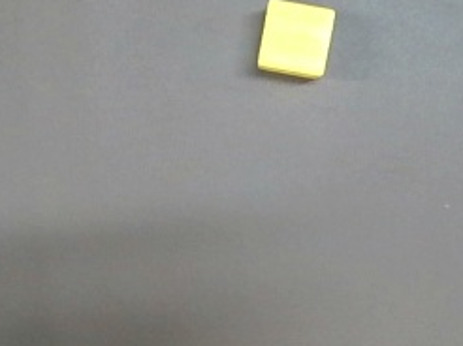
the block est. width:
5.2 centimeters
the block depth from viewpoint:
53.2 centimeters
